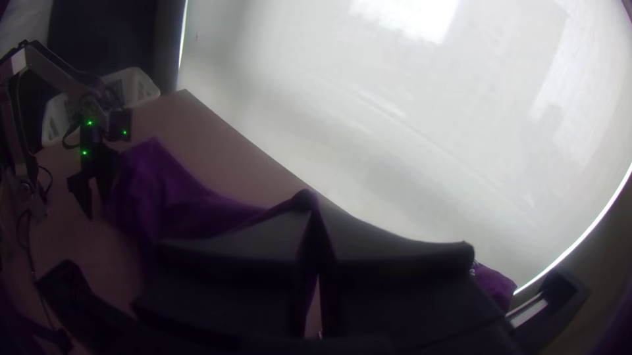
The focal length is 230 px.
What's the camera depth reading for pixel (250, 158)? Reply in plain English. Somewhere near 61.2 cm.
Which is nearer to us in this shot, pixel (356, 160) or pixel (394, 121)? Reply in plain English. That would be pixel (394, 121).
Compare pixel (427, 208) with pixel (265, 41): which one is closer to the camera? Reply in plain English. Pixel (427, 208) is nearer the lens.
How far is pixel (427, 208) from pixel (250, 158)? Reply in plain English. Approximately 52.1 cm.
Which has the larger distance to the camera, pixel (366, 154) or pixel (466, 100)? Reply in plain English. I think pixel (366, 154).
